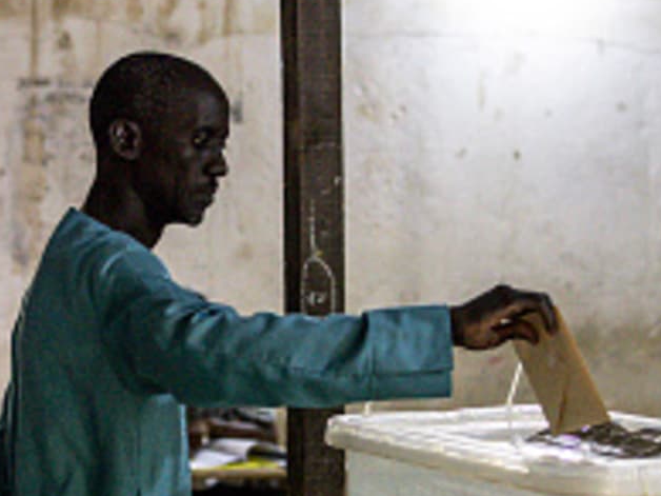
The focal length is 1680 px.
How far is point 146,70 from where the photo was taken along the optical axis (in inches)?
91.0

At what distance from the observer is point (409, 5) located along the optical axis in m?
7.23

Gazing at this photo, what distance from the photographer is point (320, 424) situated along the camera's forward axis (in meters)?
3.02

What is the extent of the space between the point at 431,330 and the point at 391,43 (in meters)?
5.24

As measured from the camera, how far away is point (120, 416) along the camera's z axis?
7.31 feet

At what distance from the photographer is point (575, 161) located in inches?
298

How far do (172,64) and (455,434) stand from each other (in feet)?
2.07

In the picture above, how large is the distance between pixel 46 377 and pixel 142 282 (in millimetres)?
245

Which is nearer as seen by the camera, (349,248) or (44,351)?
(44,351)

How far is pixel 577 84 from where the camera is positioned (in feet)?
24.8

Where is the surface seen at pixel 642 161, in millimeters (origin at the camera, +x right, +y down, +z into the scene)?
(1362, -379, 7699)

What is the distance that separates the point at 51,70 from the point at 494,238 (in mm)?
2083

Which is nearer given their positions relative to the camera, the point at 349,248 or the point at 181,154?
the point at 181,154

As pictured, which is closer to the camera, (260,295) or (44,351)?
(44,351)

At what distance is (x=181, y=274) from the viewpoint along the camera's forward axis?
22.5 ft

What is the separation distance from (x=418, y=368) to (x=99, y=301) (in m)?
0.44

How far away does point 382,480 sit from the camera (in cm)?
222

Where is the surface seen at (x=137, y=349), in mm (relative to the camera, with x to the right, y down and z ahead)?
(-241, 126, 2096)

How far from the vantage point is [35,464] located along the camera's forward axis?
2.28 meters

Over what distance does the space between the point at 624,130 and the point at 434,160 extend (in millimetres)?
932

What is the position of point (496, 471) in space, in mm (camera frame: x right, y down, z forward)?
(186, 254, 1955)
